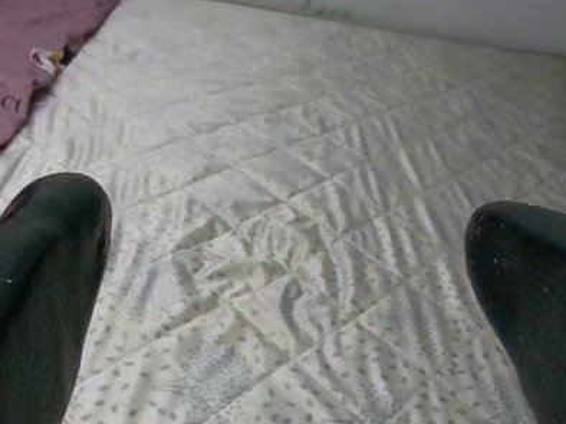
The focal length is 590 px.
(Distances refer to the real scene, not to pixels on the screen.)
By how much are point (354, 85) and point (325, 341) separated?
64.5 centimetres

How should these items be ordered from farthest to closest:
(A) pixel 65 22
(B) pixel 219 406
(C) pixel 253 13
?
(C) pixel 253 13, (A) pixel 65 22, (B) pixel 219 406

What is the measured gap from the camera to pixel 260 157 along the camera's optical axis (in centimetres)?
84.3

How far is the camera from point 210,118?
0.91m

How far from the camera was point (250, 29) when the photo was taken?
49.14 inches

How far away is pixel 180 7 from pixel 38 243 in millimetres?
1303

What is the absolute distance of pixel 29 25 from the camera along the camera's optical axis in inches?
39.19

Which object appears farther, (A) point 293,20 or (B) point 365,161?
(A) point 293,20

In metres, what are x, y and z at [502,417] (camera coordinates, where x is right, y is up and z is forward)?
(0.202, -0.190, 0.560)

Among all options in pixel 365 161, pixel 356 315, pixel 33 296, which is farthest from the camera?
pixel 365 161

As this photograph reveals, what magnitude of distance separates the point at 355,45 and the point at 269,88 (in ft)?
1.15

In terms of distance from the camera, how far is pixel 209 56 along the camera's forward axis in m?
1.10

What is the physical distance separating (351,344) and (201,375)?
15.5 cm

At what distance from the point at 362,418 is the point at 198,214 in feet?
1.02

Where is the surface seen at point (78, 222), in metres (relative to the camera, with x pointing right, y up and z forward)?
(-0.030, -0.001, 0.086)

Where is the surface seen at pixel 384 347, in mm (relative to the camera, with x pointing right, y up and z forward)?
(101, -135, 600)

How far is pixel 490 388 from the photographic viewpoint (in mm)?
584

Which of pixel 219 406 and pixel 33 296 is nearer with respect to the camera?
pixel 33 296

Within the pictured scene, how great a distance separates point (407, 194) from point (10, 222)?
0.79 metres

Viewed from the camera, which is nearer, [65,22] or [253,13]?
[65,22]

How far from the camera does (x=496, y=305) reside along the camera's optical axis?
9.7cm

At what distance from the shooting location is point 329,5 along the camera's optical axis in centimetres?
140.2

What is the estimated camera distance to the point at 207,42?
3.763 feet
